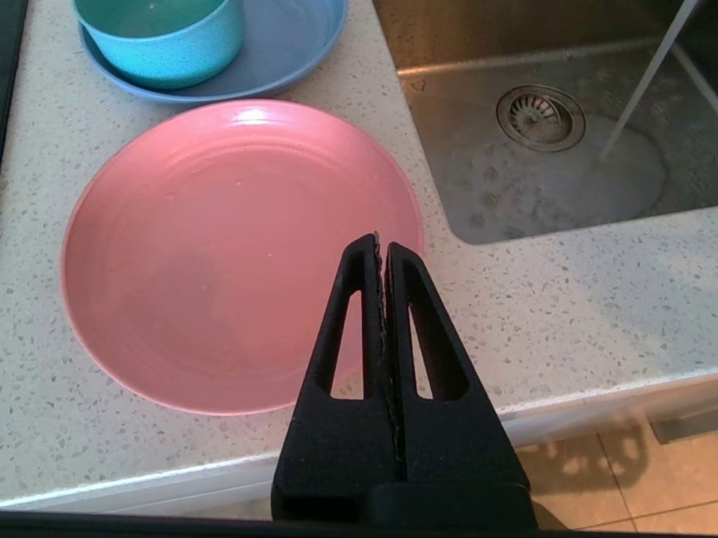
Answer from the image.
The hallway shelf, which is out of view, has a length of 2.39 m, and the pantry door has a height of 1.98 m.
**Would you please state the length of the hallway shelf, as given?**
The length of the hallway shelf is given as 2.39 m.

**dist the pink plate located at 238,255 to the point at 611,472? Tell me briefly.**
0.923m or so.

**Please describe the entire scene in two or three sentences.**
A large pink plate rests on a pale, speckled countertop, with a turquoise bowl on a blue plate behind it. To the right is a metal sink with a round drain and a stream of water running into it. A black gripper extends from the bottom of the view, and a tiled floor is visible at the lower right.

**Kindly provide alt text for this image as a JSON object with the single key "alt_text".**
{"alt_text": "A black two-fingered gripper over a pink plate on a speckled counter, with a turquoise bowl on a blue plate and a metal sink nearby."}

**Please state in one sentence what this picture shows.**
The picture shows a black gripper above a speckled countertop that holds a pink plate and a blue plate with a turquoise bowl on it, beside a metal sink.

